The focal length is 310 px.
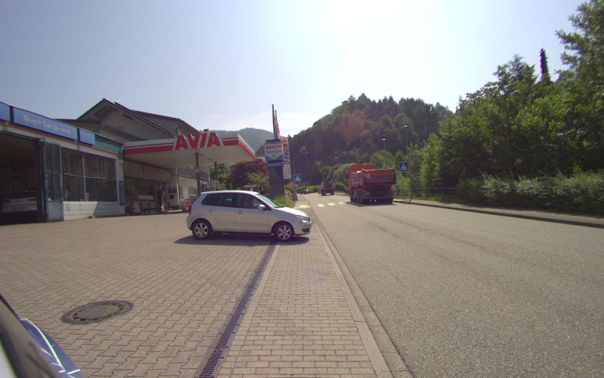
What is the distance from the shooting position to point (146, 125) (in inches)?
1095

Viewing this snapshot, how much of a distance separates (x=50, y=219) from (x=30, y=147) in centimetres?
568

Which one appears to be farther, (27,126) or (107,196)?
(107,196)

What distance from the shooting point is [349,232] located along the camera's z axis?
1107 centimetres

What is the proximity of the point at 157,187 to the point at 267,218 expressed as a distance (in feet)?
76.9

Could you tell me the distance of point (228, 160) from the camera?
26.8 meters

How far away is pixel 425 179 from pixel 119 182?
2316 cm

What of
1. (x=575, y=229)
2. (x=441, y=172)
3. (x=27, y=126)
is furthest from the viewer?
(x=441, y=172)

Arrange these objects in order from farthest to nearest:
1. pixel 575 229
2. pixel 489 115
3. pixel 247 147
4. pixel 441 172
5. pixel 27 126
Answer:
1. pixel 247 147
2. pixel 441 172
3. pixel 489 115
4. pixel 27 126
5. pixel 575 229

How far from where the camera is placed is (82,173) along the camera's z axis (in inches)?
685

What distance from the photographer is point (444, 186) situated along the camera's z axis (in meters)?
23.8

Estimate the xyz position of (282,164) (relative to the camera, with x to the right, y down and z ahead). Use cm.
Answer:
(-99, -144, 2010)

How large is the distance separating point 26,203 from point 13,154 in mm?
5386

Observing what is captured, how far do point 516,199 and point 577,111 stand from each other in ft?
13.9

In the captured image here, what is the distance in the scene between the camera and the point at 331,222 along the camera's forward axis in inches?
589

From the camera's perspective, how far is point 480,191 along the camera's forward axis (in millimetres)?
16126

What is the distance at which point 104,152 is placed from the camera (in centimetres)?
1940

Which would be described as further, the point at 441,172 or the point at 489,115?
the point at 441,172

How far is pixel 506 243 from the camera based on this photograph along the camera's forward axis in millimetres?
6764

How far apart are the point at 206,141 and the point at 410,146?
65.4ft

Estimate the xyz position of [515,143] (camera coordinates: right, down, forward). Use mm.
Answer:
(10829, -2140, 15557)

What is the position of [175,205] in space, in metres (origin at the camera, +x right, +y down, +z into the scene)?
(-11.27, 1.58, 29.02)
